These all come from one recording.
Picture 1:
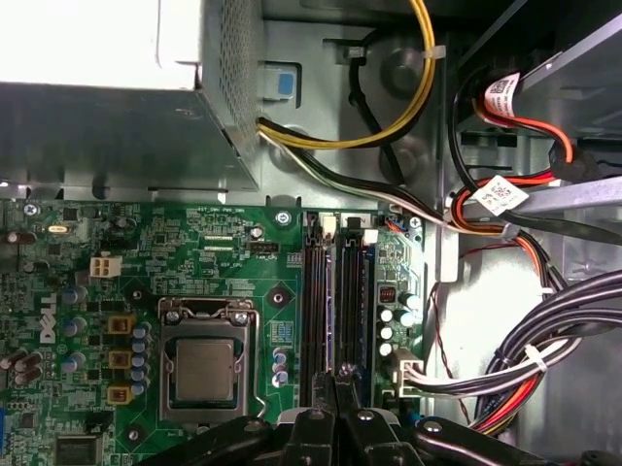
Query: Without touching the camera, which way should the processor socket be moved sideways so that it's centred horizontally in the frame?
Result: right
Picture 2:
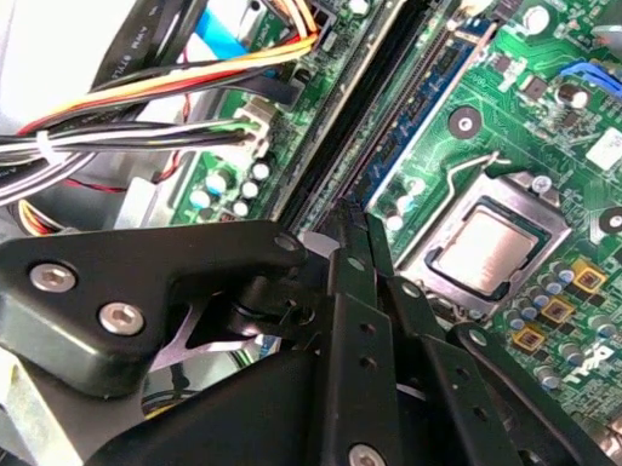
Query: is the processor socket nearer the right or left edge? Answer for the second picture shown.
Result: right
